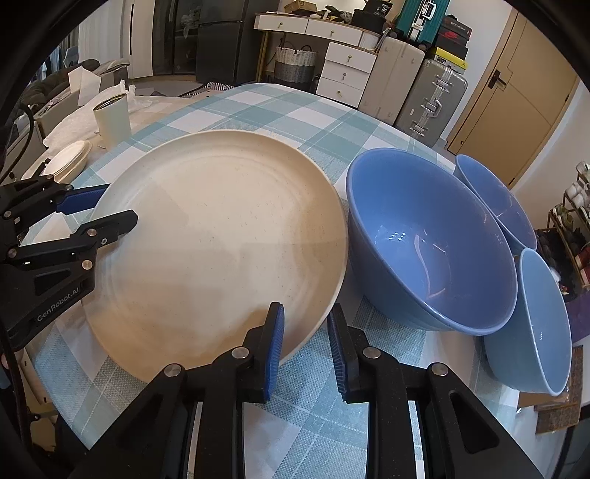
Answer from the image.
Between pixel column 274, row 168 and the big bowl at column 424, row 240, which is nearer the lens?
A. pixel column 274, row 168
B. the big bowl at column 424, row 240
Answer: A
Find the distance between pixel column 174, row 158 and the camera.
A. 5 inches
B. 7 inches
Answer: B
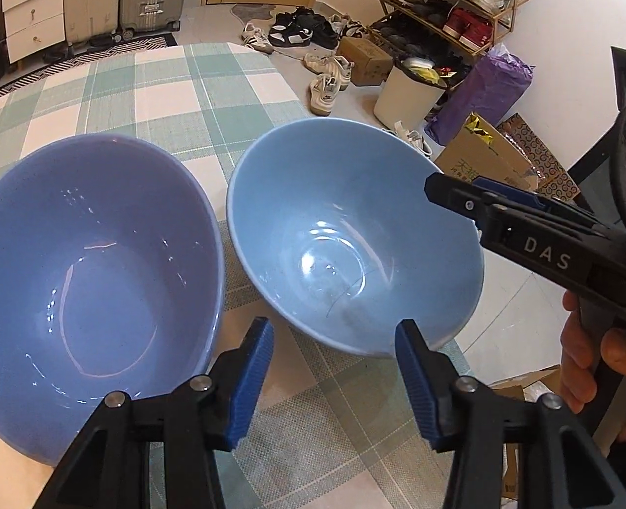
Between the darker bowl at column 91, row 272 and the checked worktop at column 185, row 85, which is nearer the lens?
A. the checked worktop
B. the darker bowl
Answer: B
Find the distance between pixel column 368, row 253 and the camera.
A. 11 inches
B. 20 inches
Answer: A
